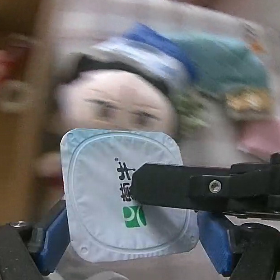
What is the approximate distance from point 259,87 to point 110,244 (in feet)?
1.631

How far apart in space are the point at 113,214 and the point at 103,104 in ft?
0.811

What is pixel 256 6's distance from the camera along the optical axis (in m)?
0.771

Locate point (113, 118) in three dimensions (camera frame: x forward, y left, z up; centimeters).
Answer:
(35.8, 2.8, 2.2)

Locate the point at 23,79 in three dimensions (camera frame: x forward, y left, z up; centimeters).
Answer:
(45.4, 16.5, 8.6)

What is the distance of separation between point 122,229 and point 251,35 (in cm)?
60.7

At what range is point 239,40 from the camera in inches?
24.13

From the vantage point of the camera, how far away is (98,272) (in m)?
0.387

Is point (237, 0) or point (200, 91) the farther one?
point (237, 0)

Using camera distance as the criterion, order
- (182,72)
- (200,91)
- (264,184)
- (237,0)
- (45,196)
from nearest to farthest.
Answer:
(264,184)
(45,196)
(182,72)
(200,91)
(237,0)

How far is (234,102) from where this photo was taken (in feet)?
1.694

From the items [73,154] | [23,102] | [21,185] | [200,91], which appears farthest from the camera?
[200,91]

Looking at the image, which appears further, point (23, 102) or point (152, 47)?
point (152, 47)

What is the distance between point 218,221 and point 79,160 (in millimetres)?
55

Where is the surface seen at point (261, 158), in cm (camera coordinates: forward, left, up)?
(51.4, -19.4, -3.1)

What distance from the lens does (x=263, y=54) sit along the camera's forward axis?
622 millimetres

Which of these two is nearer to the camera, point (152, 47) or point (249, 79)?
point (152, 47)

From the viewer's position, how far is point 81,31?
0.512 m

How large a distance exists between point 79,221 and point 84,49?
423 millimetres

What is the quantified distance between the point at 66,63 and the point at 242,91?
0.924 ft

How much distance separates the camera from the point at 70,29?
1.669ft

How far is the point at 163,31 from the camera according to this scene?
1.832 feet

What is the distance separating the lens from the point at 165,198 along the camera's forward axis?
11.4 cm
